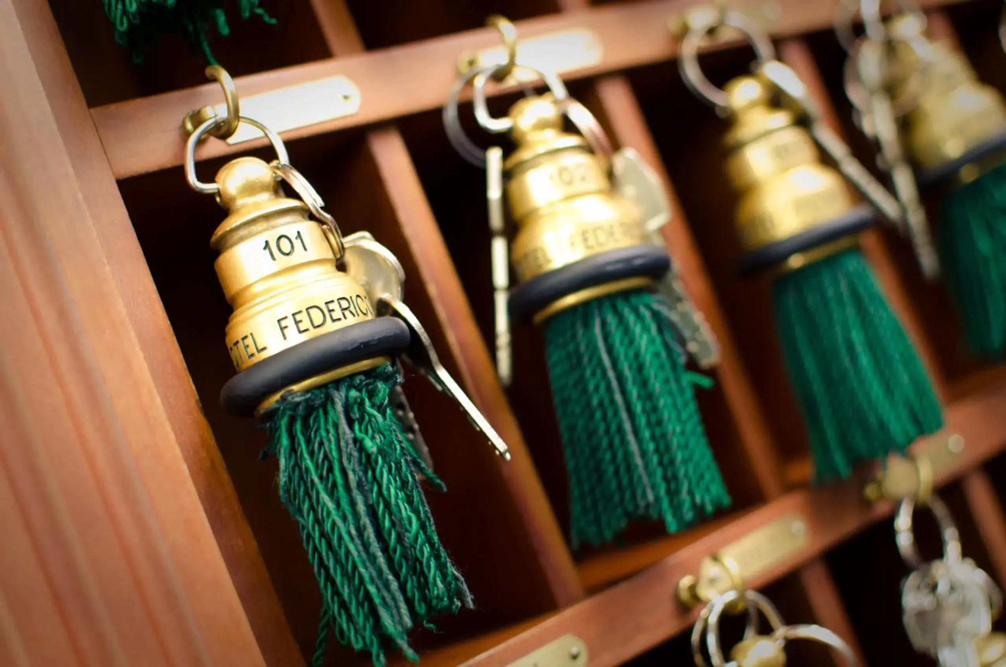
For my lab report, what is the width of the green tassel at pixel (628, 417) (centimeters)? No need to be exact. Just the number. 4
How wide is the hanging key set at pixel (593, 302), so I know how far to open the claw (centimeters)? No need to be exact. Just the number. 6
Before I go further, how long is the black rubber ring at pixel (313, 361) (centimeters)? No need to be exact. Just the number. 5
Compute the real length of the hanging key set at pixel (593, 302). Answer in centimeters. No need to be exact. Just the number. 16
